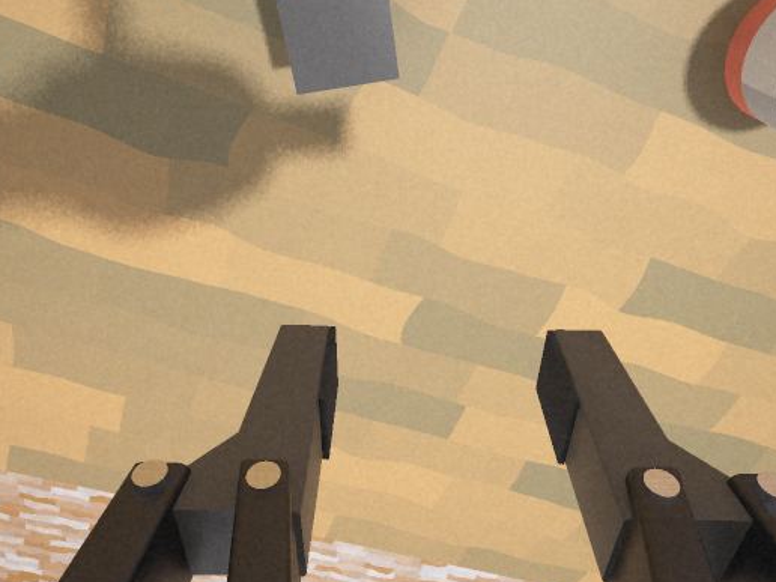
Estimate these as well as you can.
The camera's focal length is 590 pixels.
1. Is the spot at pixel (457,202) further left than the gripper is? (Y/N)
N
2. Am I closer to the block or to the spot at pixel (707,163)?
block
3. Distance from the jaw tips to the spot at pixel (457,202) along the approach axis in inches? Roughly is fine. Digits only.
8
